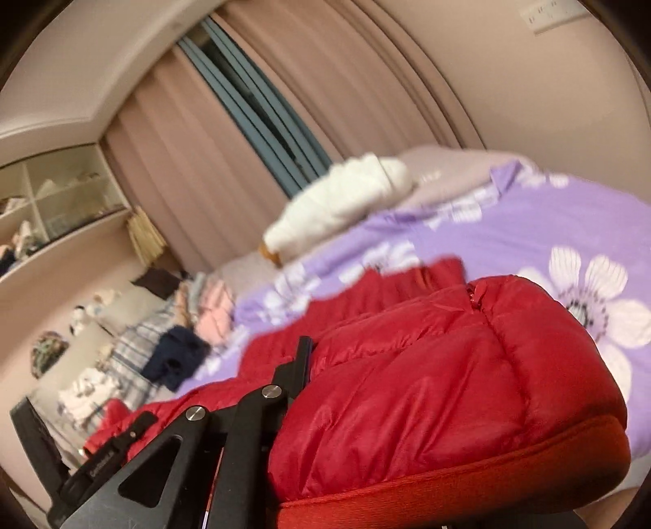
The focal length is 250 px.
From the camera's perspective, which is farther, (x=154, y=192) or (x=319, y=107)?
(x=154, y=192)

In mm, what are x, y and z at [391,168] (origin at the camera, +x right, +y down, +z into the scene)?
(201, -340, 694)

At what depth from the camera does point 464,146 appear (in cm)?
116.2

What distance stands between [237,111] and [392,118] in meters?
0.907

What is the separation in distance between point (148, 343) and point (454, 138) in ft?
6.417

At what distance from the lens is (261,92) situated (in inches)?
44.03

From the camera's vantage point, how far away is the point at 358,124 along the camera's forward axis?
118.5 cm

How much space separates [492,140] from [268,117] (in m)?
1.294

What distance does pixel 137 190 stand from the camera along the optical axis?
1.432 m

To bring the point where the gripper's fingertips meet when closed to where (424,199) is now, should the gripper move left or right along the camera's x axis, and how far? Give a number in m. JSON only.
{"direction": "right", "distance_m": 0.266}

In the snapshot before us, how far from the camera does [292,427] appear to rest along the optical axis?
65mm

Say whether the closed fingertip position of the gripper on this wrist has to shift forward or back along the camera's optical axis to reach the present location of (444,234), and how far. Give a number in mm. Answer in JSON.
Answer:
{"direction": "forward", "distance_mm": 372}

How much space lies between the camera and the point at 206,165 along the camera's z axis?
4.462ft

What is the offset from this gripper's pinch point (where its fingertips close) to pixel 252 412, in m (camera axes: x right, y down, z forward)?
(-0.024, 0.005, -0.061)

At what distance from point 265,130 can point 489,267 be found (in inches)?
54.43

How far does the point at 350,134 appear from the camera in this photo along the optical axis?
3.993 feet

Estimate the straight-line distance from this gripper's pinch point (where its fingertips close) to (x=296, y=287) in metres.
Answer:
0.655

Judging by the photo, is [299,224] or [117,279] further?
[117,279]

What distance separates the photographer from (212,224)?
154.1 centimetres

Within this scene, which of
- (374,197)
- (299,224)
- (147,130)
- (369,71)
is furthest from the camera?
(147,130)

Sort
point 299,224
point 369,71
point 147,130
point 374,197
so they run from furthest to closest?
point 147,130 → point 369,71 → point 299,224 → point 374,197

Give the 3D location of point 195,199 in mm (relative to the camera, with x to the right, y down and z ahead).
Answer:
(-866, -543, 1463)

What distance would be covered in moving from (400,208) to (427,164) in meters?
0.361

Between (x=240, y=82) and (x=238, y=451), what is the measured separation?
1.713 meters

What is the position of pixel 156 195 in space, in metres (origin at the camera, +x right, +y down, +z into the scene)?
(-1.223, -0.612, 1.451)

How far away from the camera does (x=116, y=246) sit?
4.570ft
